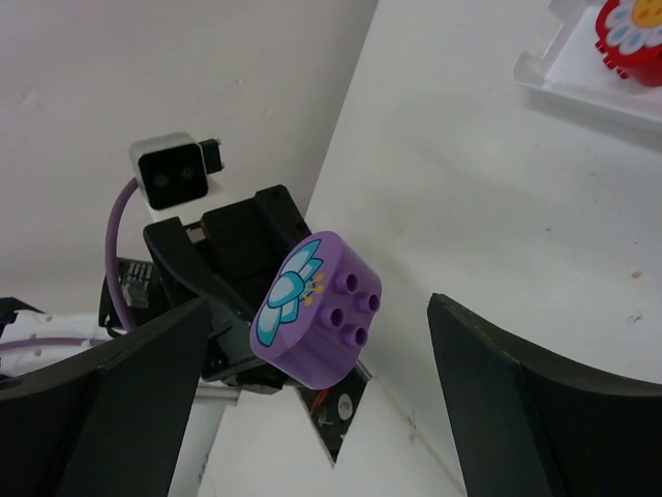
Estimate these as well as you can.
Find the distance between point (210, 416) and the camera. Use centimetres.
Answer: Point (210, 416) sits about 89.1 cm away.
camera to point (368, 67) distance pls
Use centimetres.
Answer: Its depth is about 63.3 cm.
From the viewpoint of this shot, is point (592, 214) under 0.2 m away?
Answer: no
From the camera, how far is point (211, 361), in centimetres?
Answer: It's about 23.3 cm away.
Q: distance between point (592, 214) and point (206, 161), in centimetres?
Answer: Around 26.9 cm.
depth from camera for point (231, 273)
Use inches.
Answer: Its depth is about 10.3 in.
